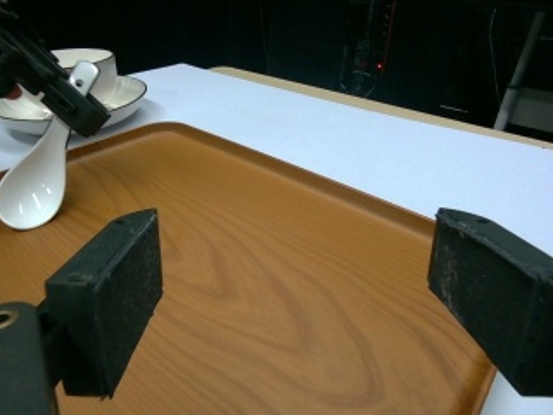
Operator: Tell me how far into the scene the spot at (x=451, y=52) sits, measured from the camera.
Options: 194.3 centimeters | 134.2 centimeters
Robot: 134.2 centimeters
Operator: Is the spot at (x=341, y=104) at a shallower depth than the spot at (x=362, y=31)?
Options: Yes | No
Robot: Yes
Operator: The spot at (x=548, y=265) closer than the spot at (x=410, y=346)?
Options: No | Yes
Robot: Yes
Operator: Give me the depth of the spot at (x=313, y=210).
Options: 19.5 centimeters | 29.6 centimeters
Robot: 29.6 centimeters
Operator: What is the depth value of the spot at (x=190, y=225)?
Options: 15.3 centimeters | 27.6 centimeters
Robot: 27.6 centimeters
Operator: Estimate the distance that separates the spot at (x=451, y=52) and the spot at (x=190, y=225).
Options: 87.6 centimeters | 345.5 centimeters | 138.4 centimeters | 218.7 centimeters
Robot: 138.4 centimeters
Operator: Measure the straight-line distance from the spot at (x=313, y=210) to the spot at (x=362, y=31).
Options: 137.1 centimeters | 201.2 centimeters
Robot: 137.1 centimeters
